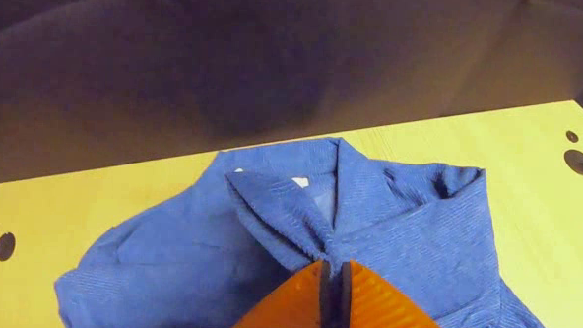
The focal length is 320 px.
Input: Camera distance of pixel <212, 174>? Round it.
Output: Around 0.35 meters
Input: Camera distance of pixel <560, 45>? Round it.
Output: Around 0.26 meters
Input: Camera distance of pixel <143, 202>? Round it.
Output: Around 0.35 meters
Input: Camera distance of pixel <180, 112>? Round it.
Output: Around 0.30 meters
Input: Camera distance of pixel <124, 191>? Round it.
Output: Around 0.36 meters
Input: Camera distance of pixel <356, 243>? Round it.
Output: Around 0.27 meters
